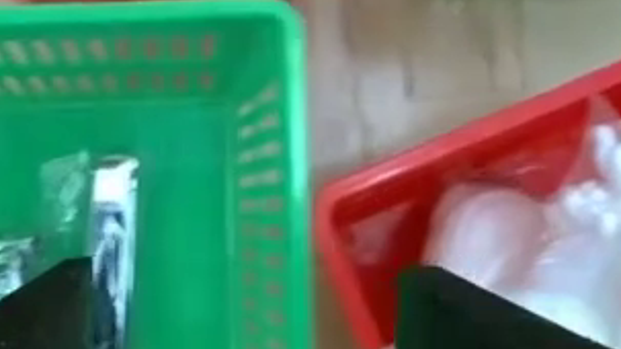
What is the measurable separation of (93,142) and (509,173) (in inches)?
4.72

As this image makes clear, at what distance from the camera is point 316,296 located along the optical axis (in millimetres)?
212

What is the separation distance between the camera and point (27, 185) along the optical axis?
19.2cm

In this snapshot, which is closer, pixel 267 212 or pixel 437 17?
pixel 267 212

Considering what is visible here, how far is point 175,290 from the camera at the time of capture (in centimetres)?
20.0

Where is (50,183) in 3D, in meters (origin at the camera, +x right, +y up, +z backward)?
(-0.079, -0.003, -0.193)

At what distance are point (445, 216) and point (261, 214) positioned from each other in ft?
0.167

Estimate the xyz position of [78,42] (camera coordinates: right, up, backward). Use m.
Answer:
(-0.057, 0.033, -0.157)

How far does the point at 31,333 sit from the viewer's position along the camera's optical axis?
0.238ft

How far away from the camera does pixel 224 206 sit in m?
0.204

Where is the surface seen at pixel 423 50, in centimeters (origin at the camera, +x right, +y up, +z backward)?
(3.4, 3.9, -22.2)

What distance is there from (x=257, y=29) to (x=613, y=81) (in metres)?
0.083

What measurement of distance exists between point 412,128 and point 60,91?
0.362 ft

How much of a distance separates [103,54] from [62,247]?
0.063 meters

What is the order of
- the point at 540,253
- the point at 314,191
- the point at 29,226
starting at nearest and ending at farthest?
the point at 540,253
the point at 29,226
the point at 314,191

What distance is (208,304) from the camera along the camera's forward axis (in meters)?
0.202

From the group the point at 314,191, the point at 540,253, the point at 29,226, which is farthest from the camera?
the point at 314,191

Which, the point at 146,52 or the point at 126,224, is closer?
the point at 146,52

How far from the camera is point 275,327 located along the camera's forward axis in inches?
6.52

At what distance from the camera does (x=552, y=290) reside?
0.477 ft

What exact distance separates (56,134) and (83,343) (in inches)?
4.65

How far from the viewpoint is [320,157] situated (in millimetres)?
214

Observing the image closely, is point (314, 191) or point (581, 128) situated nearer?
point (581, 128)
